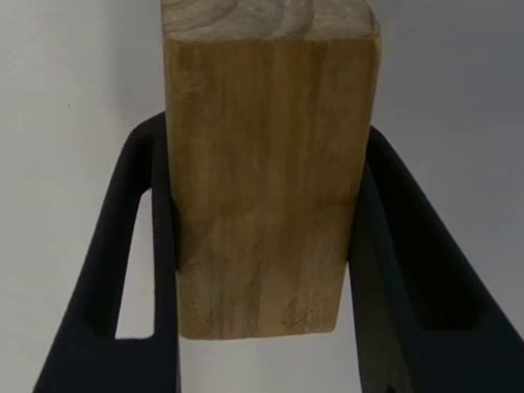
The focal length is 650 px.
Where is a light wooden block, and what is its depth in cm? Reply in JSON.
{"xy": [272, 42], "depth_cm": 8.6}
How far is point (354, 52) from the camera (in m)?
0.087
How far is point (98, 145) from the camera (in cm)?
15.0
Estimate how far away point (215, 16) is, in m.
0.091
